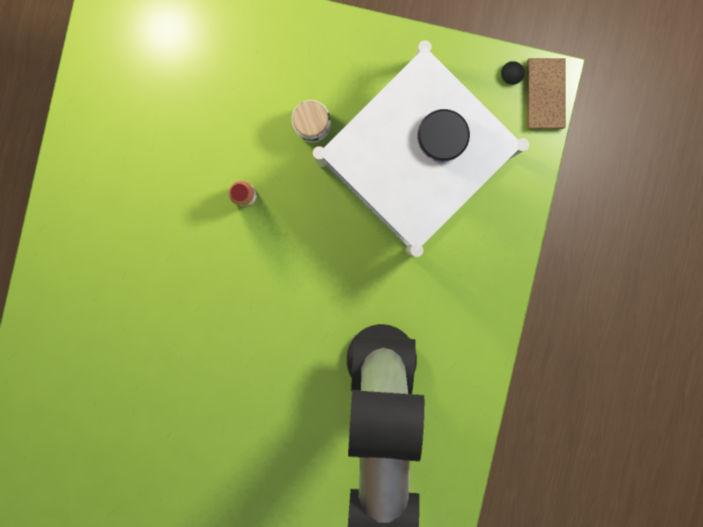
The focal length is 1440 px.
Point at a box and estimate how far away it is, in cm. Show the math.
Location: (546, 93)
Endpoints: (546, 58), (546, 128)
Size in the image = 128 - 58 = 70 px
True size ≈ 12.5 cm
Distance from the camera = focal length · true size / size in the image = 1440 · 12.5 / 70 = 257.1 cm
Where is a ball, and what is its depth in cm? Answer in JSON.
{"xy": [512, 73], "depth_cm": 256.7}
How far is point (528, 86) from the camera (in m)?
2.582
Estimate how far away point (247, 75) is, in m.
2.610
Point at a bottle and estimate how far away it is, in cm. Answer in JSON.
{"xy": [242, 193], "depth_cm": 247.9}
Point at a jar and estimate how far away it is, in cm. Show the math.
Location: (311, 121)
Endpoints: (311, 100), (311, 141)
Size in the image = 141 - 100 = 41 px
True size ≈ 7.2 cm
Distance from the camera = focal length · true size / size in the image = 1440 · 7.2 / 41 = 252.9 cm
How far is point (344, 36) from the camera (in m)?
2.609
